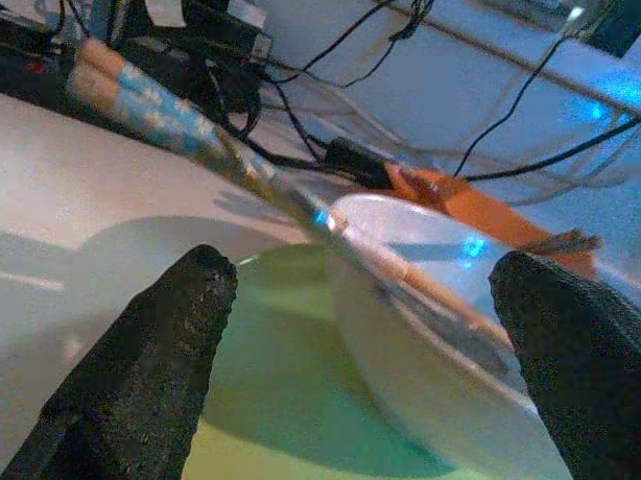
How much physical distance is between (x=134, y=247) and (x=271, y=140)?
324 mm

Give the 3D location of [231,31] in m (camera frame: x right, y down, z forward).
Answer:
(-0.107, -0.249, 0.505)

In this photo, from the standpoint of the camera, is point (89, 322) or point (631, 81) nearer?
point (89, 322)

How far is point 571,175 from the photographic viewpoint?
0.490m

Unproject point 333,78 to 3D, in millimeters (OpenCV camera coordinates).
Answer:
(17, -215, 563)

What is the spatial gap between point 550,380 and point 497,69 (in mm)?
494

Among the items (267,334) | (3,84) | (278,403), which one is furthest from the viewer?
(3,84)

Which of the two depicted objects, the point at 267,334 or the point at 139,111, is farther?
the point at 267,334

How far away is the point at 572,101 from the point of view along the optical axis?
466mm

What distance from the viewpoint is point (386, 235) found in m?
0.229

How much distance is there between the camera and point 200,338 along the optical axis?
0.081 m

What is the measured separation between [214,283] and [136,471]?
3.9 centimetres

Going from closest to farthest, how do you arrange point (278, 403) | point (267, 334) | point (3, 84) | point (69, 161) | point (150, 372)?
point (150, 372) → point (278, 403) → point (267, 334) → point (69, 161) → point (3, 84)

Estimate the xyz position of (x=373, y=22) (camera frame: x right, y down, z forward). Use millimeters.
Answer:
(66, -272, 525)

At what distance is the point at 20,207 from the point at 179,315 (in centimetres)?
19.2

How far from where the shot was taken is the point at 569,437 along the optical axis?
70 millimetres

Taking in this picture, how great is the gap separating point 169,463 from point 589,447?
66 mm

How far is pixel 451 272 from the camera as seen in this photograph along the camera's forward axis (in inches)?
9.55

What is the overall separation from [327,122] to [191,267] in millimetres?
519

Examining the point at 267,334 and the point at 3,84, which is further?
the point at 3,84

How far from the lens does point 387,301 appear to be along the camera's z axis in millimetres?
128

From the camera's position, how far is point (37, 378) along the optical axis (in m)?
0.141

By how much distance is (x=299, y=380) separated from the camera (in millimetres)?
175
